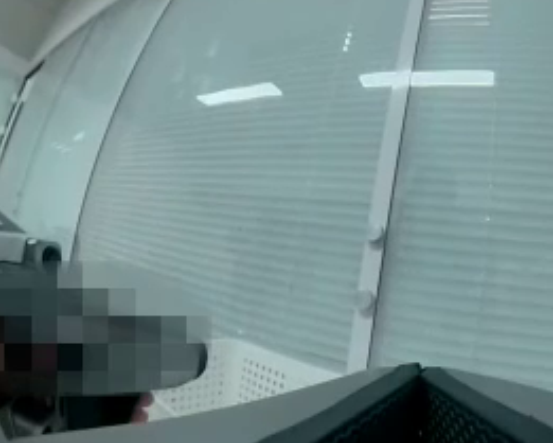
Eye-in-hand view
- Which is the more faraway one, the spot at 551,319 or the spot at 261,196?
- the spot at 261,196
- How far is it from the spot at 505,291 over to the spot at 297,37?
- about 74.6 centimetres
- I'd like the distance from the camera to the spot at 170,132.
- about 95.8 centimetres
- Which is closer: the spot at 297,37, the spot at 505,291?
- the spot at 505,291
